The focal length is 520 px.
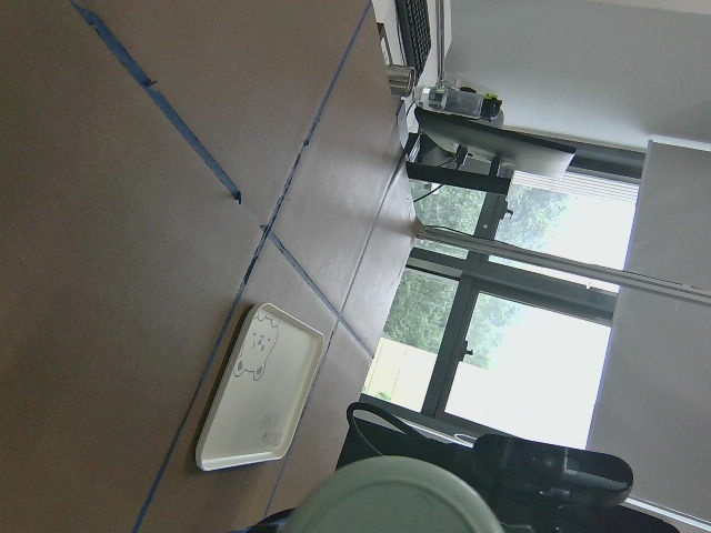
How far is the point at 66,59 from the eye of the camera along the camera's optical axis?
34.1 centimetres

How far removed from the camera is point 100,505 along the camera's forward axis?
1.594 feet

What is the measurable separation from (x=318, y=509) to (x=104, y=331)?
328 mm

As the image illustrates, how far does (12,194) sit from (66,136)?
0.179ft

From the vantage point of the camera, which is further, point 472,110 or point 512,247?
point 472,110

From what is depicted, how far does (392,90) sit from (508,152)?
0.289 metres

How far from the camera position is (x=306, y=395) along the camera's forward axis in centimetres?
92.5

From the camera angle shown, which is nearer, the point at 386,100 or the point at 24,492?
the point at 24,492

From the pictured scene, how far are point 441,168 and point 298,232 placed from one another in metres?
0.609

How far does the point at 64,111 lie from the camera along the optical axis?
0.349 m

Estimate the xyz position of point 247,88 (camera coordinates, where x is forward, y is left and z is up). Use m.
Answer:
(0.540, 0.114, 0.189)

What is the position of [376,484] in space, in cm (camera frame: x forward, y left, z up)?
(17.6, -0.7, -7.3)

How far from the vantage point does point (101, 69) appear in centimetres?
36.8

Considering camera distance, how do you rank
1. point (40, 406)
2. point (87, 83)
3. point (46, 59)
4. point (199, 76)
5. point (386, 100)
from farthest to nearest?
point (386, 100) > point (199, 76) > point (40, 406) > point (87, 83) > point (46, 59)

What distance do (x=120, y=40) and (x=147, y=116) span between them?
0.061m

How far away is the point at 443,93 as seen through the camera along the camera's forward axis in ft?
4.908

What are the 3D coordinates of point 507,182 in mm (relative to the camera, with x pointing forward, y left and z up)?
(1223, -357, 206)

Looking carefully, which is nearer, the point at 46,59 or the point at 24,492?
the point at 46,59

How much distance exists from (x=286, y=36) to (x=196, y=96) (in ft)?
0.563

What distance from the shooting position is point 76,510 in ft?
1.497

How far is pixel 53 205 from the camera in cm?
36.0

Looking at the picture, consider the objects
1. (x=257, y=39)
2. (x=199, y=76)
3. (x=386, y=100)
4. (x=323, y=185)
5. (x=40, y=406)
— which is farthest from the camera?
(x=386, y=100)

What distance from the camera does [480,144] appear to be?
111.0cm
